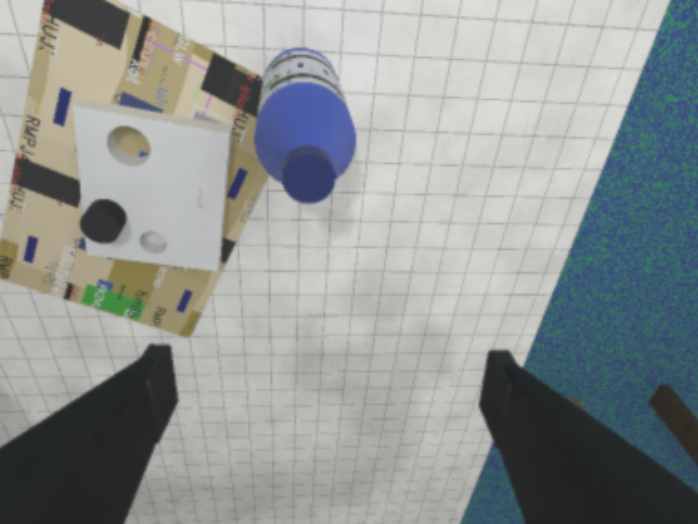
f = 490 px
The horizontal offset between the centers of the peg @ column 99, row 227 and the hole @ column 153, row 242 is 2 inches.
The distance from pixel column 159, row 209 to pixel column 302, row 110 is 9 inches.
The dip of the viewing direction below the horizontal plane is 56 degrees.
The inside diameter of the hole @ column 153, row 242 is 1 inch.
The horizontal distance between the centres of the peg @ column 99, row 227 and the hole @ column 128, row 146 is 3 inches.
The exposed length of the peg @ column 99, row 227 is 1 inch.
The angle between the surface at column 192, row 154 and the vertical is 90 degrees.
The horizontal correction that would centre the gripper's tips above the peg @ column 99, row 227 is 9 inches.
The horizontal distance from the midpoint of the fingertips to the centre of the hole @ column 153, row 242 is 8 inches.
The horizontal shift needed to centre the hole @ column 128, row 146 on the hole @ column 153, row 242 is 4 inches.
